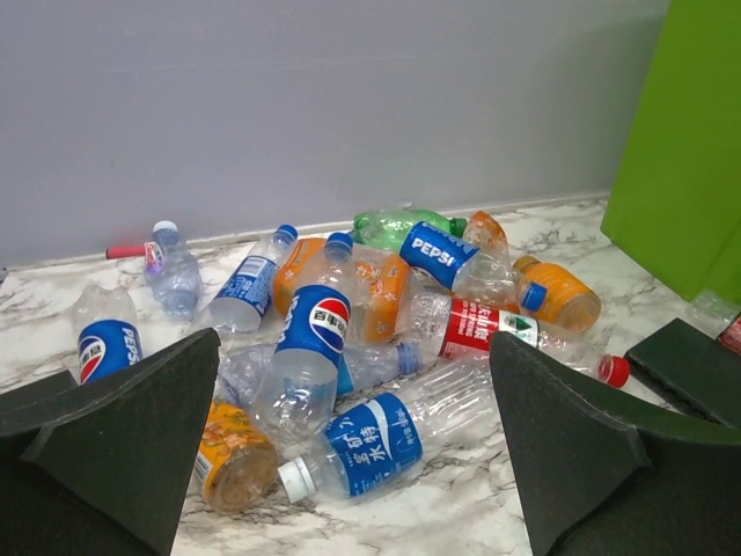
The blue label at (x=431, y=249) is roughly five centimetres across.
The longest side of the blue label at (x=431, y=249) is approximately seven centimetres.
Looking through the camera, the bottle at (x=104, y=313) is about forty-seven centimetres away.
